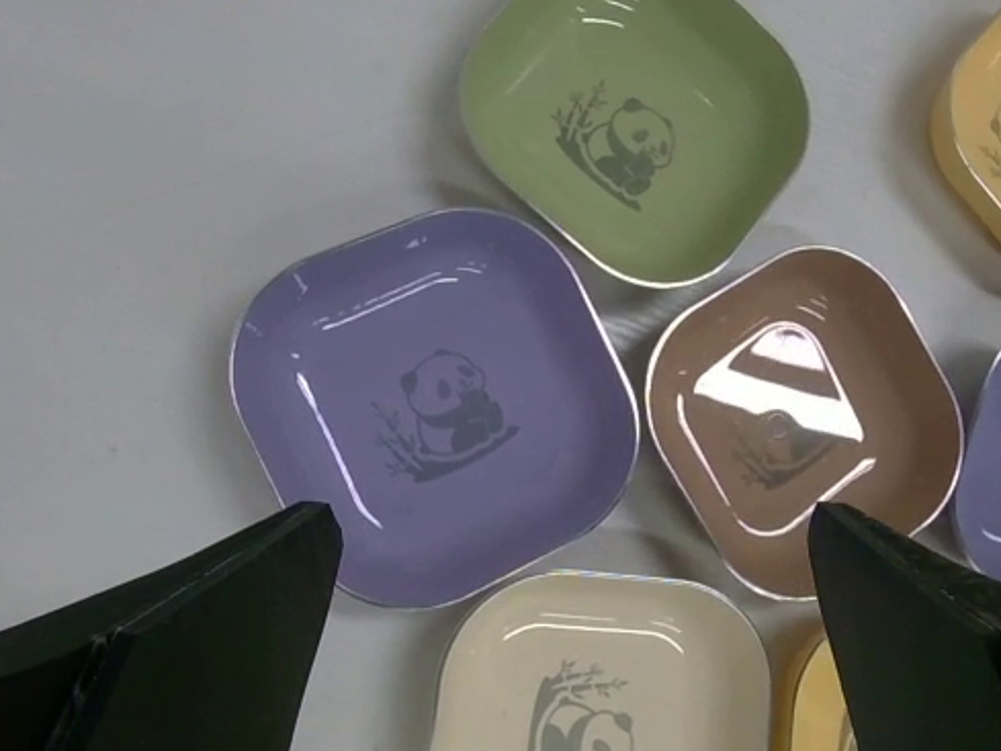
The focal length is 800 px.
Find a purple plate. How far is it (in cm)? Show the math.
Location: (428, 385)
Edges: (358, 239), (515, 570)
Apparent size = sqrt((515 - 358)^2 + (570 - 239)^2) = 366 px
True size ≈ 15.0 cm
Depth = focal length * true size / apparent size = 800 * 15.0 / 366 = 32.8 cm
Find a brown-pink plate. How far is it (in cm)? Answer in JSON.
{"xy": [797, 391], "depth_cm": 39.4}
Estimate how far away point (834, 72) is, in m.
0.415
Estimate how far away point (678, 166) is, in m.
0.384
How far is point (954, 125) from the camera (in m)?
0.395
